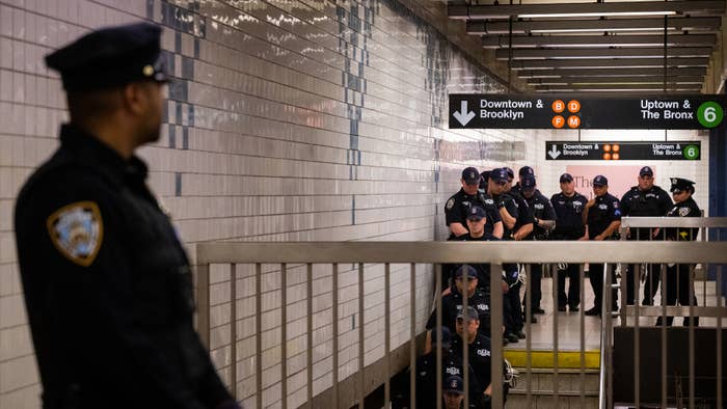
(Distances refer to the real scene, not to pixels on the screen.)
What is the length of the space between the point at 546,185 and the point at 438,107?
15.9 meters

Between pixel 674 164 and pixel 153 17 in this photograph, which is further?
pixel 674 164

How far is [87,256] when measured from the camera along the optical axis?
2.06m

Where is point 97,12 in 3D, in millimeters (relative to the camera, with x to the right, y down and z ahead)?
(-1146, -824, 4992)

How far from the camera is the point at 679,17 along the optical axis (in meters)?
13.8

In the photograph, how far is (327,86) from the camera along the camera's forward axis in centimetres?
849

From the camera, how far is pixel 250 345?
6836 millimetres

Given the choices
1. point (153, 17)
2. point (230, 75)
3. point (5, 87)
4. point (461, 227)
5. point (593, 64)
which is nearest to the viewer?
point (5, 87)

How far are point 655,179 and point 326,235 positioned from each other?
71.9 feet

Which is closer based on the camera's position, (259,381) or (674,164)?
(259,381)

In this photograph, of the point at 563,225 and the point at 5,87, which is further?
the point at 563,225

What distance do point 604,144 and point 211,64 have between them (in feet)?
48.9

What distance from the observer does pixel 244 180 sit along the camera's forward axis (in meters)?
6.80

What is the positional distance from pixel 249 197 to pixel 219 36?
3.45 feet

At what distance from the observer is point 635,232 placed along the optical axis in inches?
627

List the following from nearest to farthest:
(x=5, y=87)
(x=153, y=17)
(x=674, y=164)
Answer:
(x=5, y=87), (x=153, y=17), (x=674, y=164)

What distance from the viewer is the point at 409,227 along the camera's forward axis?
1168 cm

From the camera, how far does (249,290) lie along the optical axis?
6805 mm

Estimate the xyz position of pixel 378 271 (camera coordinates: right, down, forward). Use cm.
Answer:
(13, 59, 1014)

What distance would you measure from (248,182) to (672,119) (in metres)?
7.23

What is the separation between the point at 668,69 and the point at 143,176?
1780 cm

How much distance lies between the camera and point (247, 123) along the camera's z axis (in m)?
6.83

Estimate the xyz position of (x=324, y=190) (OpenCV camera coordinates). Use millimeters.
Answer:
(-283, -102, 8445)
